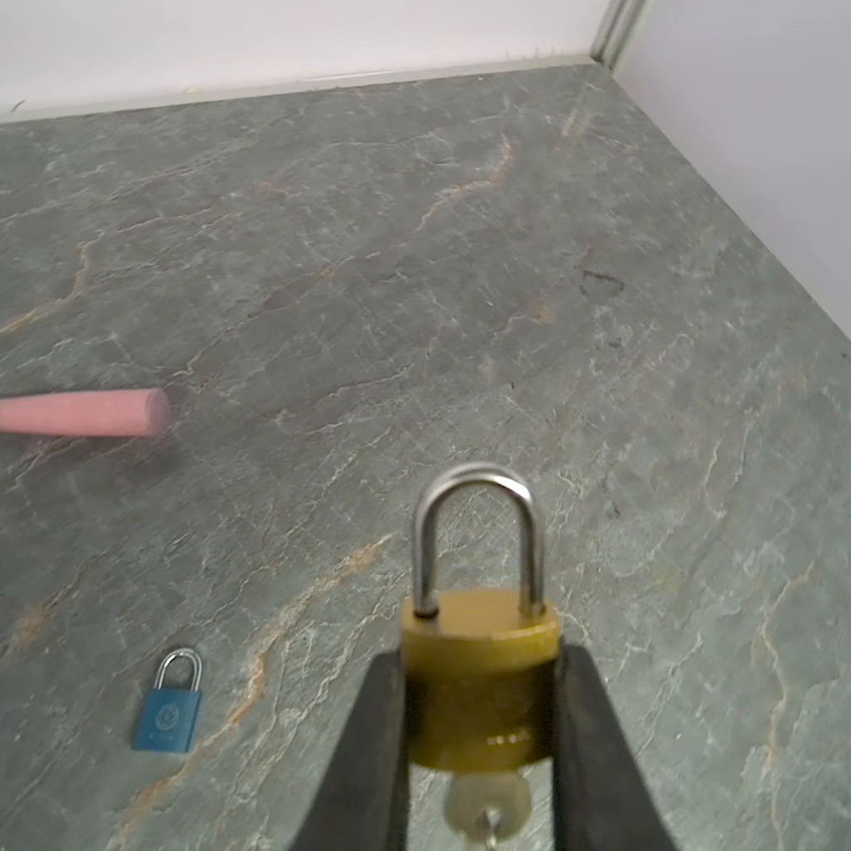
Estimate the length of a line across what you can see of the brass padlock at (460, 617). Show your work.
Physical size ≈ 2.5 cm
Edges: (401, 617), (557, 617)
Size in pixels = 557 − 401 = 156 px
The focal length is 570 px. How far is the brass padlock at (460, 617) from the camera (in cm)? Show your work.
Depth = focal length × physical size / size in pixels = 570 × 2.5 / 156 = 9.1 cm
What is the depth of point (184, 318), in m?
0.392
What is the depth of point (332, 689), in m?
0.303
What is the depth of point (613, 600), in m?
0.368
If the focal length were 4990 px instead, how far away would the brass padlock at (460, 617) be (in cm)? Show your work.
Depth = focal length × physical size / size in pixels = 4990 × 2.5 / 156 = 80.0 cm
